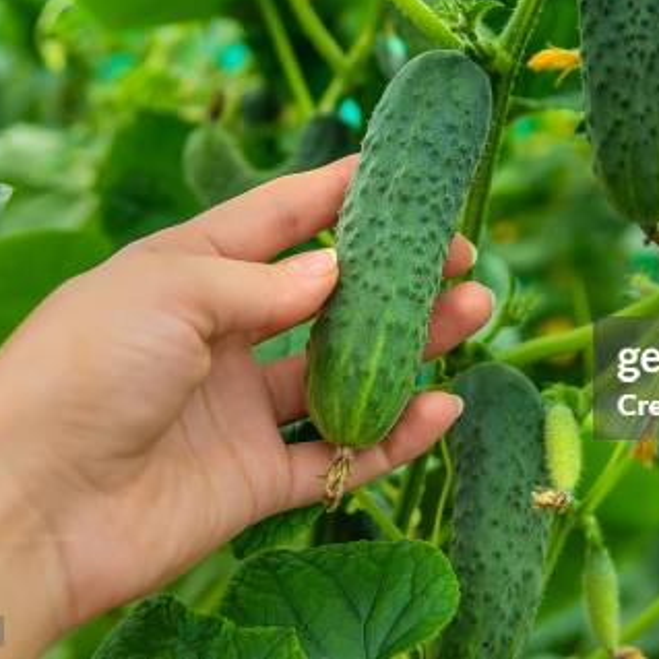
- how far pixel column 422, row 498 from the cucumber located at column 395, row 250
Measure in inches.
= 5.6
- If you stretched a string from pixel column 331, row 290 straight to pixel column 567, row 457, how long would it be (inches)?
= 3.3
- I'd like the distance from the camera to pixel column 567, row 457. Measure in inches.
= 24.6
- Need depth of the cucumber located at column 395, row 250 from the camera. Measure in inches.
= 23.1
